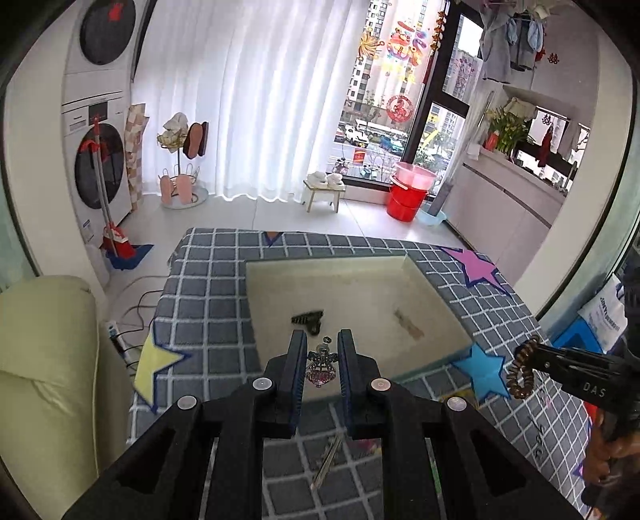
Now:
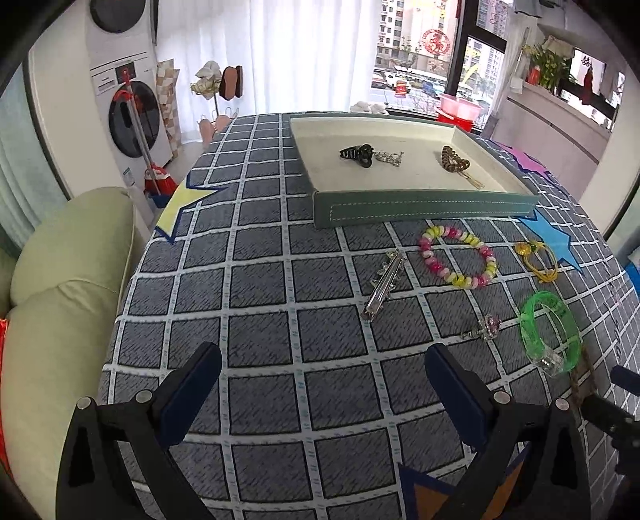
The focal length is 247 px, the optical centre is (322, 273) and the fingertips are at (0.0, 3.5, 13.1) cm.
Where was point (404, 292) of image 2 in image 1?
[340, 466]
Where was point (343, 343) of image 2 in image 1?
[298, 503]
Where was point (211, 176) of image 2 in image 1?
[175, 334]
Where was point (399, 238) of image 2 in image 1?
[339, 420]
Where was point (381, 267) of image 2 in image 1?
[324, 449]
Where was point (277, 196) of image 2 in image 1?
[239, 374]
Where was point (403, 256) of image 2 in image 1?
[342, 437]
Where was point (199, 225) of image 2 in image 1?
[175, 398]
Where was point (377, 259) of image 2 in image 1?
[321, 442]
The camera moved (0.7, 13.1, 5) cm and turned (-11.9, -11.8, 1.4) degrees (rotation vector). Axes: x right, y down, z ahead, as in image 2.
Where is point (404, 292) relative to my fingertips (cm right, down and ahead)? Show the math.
Same point in image 1: (340, 466)
Lens distortion: too large to triangulate
Depth ≈ 16.1 cm
Right of the camera ≈ 5.6 cm
Down from the camera ≈ 1.3 cm
From the fingertips = (right, down, depth) - fingertips = (5.6, 1.3, 16.1) - (0.0, 3.5, 13.1) = (5.6, -2.2, 3.0) cm
Would closing now pinch that exact spot? no
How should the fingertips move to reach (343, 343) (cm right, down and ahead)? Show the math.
Same point in image 1: (298, 503)
Lens distortion: too large to triangulate
Depth ≈ 13.8 cm
Right of the camera = (x - centre x) * depth / focal length = (343 - 322) * 13.8 / 247 = 1.2 cm
Down from the camera = (y - centre y) * depth / focal length = (343 - 273) * 13.8 / 247 = 3.9 cm
From the fingertips = (right, down, depth) - fingertips = (1.2, 3.9, 13.8) - (0.0, 3.5, 13.1) = (1.2, 0.4, 0.7) cm
Would closing now pinch that exact spot? maybe
